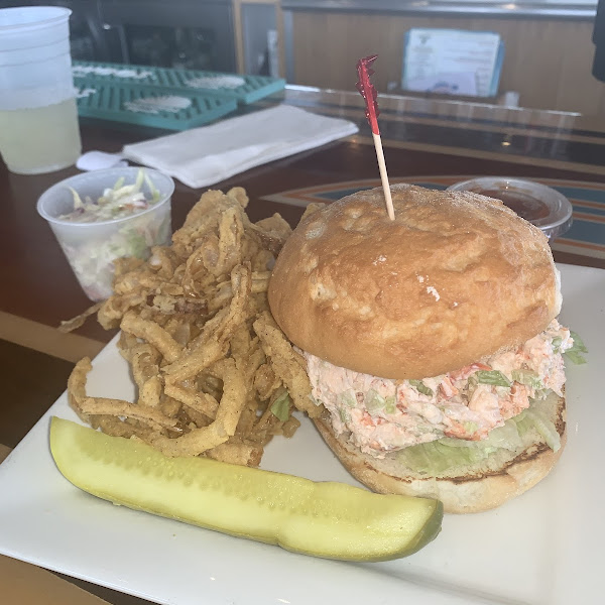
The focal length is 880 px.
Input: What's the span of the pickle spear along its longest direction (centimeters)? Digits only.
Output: 14.1
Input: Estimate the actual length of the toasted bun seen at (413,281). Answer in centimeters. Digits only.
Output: 10.3
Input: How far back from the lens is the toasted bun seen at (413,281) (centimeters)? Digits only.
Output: 30.5
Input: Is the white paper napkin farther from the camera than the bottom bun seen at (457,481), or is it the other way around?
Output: white paper napkin
